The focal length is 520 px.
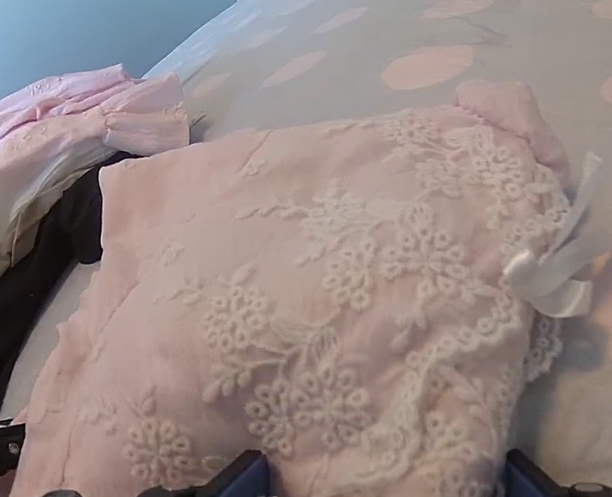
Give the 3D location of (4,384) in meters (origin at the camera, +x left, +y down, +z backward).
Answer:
(0.233, 0.091, -0.344)

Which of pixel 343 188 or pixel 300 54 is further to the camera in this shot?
pixel 300 54

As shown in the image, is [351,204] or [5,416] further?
[5,416]

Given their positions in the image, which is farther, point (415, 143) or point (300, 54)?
point (300, 54)

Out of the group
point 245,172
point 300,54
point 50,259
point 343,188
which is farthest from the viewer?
point 300,54

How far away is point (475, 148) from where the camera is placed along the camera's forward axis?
0.161 meters

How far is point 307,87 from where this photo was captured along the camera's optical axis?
0.458 meters

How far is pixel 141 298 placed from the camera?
173mm

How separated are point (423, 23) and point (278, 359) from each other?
423mm

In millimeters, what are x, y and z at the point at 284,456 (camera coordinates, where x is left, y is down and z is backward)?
(6, 53, -128)

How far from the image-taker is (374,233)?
0.482 feet

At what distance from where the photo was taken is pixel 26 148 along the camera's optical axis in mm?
405

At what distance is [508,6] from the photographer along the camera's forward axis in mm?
414

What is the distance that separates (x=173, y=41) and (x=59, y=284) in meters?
2.094

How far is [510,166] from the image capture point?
0.497 ft

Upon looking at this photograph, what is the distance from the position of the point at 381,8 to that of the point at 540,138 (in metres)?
0.482

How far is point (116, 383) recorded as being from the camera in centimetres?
15.3

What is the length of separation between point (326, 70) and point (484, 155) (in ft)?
1.127

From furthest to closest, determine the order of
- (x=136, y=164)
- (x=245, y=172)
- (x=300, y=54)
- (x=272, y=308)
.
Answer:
(x=300, y=54) → (x=136, y=164) → (x=245, y=172) → (x=272, y=308)

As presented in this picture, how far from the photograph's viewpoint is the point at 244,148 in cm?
22.0

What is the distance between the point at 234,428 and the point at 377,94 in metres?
0.292

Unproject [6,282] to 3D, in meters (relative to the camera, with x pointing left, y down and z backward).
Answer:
(0.245, 0.017, -0.379)

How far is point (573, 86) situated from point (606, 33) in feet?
0.284
